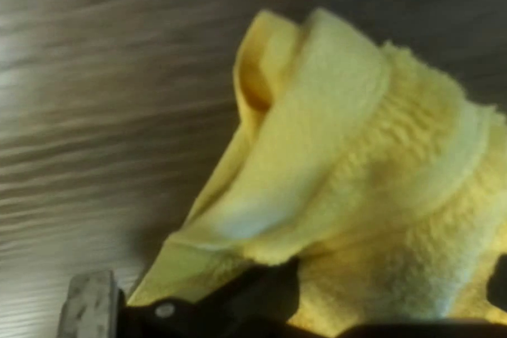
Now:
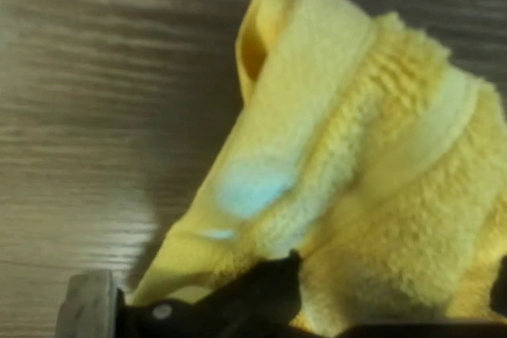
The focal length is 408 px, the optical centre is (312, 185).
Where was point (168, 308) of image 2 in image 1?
on the gripper
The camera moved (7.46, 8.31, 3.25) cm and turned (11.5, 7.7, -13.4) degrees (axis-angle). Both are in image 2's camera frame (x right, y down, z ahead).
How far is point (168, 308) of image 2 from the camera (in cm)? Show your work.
Same point in image 1: it moves with the camera, so can't triangulate
Depth ≈ 9.7 cm
